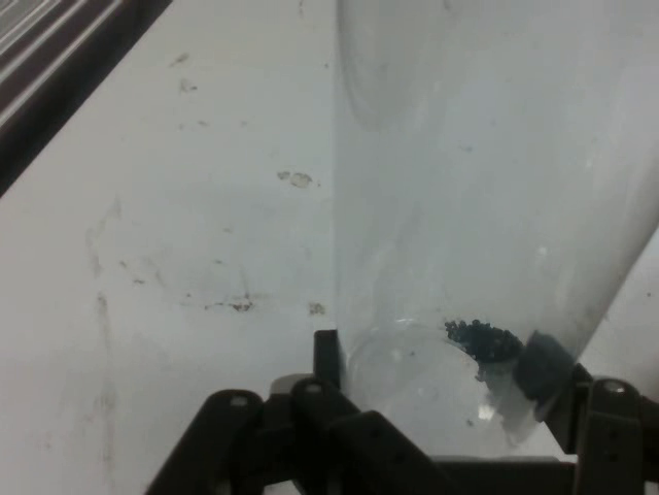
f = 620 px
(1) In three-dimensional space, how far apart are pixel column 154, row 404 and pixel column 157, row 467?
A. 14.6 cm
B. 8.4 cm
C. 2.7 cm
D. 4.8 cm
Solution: C.
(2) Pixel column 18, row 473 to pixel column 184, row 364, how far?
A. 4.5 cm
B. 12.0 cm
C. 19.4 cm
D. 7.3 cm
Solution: D.
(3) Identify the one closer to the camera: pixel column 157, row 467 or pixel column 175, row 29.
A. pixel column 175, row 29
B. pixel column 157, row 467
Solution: B.
